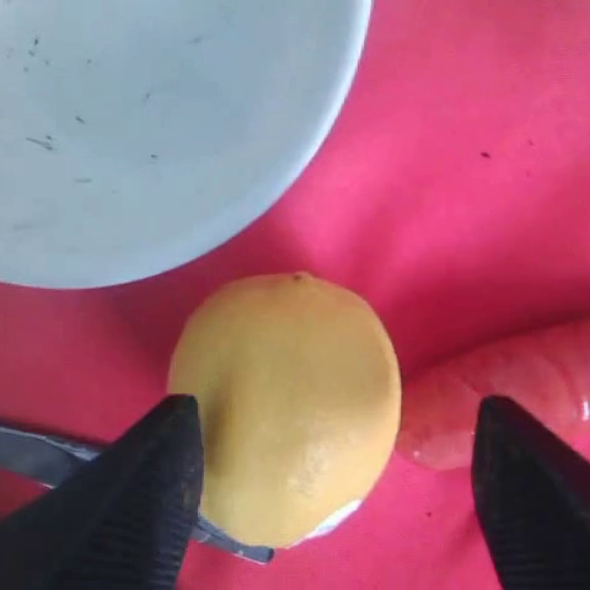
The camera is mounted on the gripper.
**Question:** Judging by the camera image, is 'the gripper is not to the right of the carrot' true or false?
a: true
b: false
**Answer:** a

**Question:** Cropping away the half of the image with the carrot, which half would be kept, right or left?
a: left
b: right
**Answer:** a

